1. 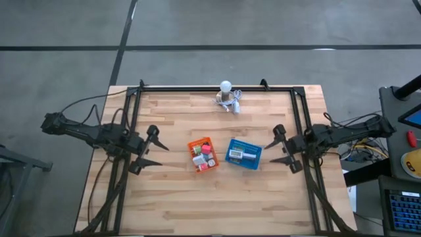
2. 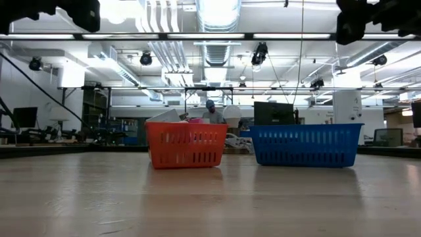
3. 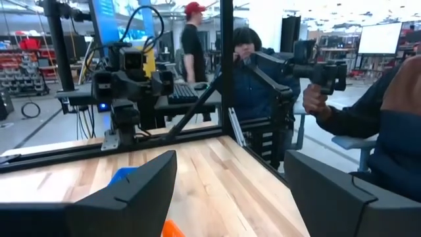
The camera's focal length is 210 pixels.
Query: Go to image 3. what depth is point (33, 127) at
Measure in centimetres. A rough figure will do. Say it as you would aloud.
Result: Three hundred thirty-four centimetres.
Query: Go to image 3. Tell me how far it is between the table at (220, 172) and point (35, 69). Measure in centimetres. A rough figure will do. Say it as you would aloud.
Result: Five hundred fifty-eight centimetres.
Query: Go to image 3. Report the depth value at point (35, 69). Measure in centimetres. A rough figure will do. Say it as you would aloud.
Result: Four hundred forty-nine centimetres.
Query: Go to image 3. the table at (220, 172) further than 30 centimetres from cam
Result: Yes.
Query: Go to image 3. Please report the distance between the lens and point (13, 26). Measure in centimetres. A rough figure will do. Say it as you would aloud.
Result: Four hundred thirteen centimetres.
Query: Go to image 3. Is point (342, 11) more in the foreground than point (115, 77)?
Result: No.
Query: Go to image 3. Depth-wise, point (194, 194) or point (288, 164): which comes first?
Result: Point (288, 164).
